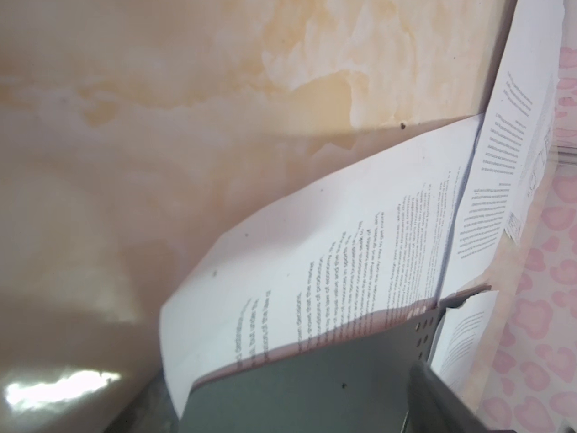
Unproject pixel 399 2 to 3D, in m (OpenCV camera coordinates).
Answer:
(0.049, -0.088, 0.130)

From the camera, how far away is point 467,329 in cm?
39.5

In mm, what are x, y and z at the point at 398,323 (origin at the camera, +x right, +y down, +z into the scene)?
(81, 73, 229)

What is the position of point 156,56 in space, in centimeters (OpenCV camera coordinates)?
(-3.1, -3.5, 7.1)

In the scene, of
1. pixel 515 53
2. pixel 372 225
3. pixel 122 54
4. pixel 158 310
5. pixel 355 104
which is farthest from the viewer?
pixel 515 53

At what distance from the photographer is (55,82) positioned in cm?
6.0

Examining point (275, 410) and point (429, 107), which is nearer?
point (275, 410)

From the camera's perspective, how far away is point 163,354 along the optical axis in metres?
0.094

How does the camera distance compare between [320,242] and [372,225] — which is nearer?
[320,242]

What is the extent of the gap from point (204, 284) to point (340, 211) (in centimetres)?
6.8

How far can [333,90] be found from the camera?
0.115 meters

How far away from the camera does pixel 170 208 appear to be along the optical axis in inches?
3.29

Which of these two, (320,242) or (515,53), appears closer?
(320,242)

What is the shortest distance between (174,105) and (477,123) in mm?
245

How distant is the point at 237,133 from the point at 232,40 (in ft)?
0.077

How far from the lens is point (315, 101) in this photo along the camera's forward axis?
0.111m

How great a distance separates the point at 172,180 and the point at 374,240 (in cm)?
11.9

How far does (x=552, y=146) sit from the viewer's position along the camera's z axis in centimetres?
60.0

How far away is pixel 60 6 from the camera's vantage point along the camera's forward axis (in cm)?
5.8

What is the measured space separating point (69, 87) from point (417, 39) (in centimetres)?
15.0

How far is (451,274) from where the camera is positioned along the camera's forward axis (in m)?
0.295

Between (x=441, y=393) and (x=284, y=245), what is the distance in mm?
65

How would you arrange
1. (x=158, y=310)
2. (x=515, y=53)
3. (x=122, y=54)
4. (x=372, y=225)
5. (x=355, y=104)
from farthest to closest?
(x=515, y=53), (x=372, y=225), (x=355, y=104), (x=158, y=310), (x=122, y=54)
